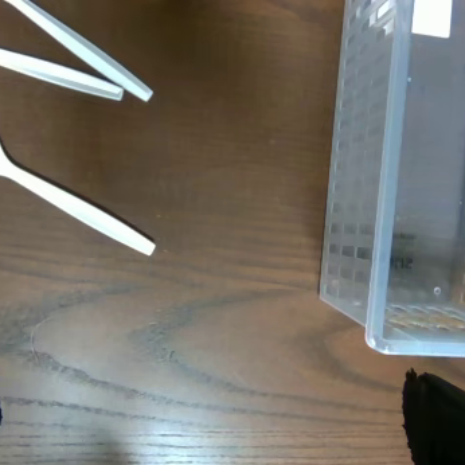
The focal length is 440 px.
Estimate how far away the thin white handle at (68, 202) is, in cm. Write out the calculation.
Actual size ≈ 9.8 cm
Edge pixels: (11, 171), (152, 249)
Size in pixels = √((152 - 11)² + (249 - 171)²) = 161 px
Depth = focal length · actual size / size in pixels = 440 · 9.8 / 161 = 26.8 cm
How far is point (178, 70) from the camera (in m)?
0.277
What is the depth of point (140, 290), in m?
0.281
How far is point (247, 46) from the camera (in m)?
0.283
